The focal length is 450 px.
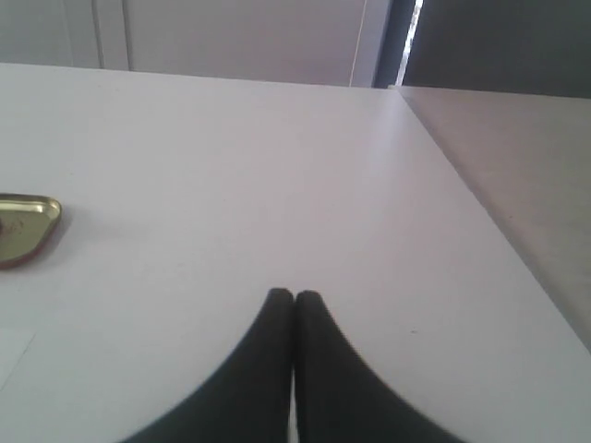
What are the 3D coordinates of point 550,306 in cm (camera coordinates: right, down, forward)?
(20.2, 8.4, 36.2)

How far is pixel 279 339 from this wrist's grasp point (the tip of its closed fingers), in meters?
0.035

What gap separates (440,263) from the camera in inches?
15.49

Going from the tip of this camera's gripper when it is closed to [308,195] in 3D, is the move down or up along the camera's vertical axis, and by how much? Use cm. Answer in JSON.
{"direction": "up", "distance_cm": 3.9}

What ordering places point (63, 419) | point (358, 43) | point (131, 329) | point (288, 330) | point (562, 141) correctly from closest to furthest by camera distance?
point (288, 330) < point (63, 419) < point (131, 329) < point (562, 141) < point (358, 43)

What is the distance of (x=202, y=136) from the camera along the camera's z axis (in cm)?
54.9

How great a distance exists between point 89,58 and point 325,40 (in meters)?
0.415

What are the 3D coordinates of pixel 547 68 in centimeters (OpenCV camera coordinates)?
(47.1, -24.6, 85.7)

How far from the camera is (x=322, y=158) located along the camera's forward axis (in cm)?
52.6

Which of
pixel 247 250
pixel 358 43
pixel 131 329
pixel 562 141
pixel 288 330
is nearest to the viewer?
pixel 288 330

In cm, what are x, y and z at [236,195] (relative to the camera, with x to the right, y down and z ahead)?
(-5.8, -0.5, 45.4)

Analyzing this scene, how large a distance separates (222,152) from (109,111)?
0.176 metres

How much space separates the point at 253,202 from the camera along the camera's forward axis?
1.463 ft

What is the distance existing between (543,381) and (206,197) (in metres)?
0.313

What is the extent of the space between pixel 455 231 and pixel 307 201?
5.63 inches

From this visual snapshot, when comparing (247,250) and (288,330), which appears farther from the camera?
(247,250)

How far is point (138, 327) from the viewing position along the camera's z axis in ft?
1.043

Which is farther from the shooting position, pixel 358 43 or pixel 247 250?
pixel 358 43

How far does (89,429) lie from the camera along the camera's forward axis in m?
0.259

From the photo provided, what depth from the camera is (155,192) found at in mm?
447

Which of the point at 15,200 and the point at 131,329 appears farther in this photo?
the point at 15,200

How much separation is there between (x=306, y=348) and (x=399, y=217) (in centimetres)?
36.4

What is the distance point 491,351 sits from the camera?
322 mm

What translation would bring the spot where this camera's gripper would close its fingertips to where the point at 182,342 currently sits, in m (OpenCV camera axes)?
(-0.077, 0.063, 0.189)

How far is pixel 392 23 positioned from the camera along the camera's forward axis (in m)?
0.803

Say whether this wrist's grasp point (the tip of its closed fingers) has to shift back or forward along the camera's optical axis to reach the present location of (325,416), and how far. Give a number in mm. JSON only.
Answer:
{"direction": "back", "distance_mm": 57}

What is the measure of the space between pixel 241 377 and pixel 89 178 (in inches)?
17.14
